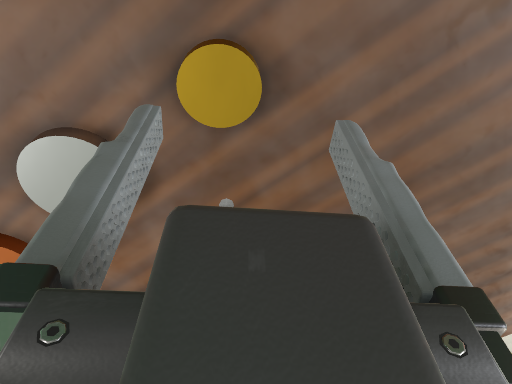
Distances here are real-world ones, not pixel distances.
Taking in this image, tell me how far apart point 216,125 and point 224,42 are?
0.055 metres

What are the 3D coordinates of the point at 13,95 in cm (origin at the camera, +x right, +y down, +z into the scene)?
(-16.7, -6.6, 23.9)

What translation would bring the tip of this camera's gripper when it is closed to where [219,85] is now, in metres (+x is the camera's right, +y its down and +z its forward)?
(-0.021, -0.040, 0.062)

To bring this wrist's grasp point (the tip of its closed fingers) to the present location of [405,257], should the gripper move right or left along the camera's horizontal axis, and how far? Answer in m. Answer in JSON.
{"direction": "right", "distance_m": 0.043}

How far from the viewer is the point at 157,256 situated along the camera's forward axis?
0.043 m

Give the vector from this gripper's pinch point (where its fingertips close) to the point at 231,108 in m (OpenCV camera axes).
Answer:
(-0.013, -0.027, 0.071)

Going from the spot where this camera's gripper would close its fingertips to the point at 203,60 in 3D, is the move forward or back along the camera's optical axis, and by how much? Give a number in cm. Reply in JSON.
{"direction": "forward", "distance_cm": 5.2}

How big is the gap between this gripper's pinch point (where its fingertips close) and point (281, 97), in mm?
94

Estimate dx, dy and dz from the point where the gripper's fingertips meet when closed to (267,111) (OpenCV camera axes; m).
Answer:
(0.012, -0.029, 0.089)

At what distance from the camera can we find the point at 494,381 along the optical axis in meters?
0.056

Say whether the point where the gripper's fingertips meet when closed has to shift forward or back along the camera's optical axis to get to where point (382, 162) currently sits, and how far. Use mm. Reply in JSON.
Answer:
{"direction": "back", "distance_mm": 34}

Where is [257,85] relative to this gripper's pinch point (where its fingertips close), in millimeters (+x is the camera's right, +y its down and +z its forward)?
(4, -40, 63)

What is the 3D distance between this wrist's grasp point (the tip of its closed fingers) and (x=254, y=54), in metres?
0.089

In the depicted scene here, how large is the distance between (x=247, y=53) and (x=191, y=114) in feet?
0.181

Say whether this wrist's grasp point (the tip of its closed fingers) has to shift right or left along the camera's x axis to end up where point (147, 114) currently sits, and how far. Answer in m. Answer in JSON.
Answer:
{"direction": "left", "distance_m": 0.043}

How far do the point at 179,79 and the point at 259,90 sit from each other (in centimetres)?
5.2

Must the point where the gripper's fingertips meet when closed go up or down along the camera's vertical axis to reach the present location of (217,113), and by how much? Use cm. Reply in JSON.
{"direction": "up", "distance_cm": 2.4}

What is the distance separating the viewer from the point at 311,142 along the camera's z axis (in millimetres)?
272

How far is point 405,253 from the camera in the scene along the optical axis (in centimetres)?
9.4

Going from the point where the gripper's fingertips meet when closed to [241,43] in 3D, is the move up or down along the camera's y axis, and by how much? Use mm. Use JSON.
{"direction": "up", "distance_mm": 67}
